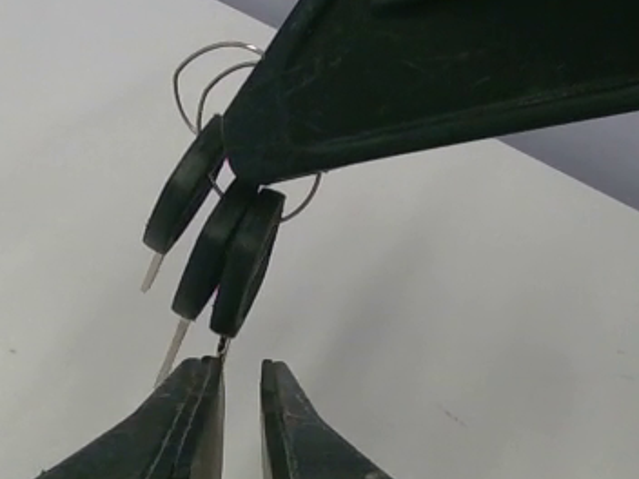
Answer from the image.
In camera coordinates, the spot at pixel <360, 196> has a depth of 0.444 m.
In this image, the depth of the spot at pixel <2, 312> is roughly 0.286 m.
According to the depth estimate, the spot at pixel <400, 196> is 0.459 m from the camera.
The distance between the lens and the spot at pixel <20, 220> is 0.331 m.
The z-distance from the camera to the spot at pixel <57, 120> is 0.403 m.
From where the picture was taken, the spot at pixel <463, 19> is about 0.112 m away.
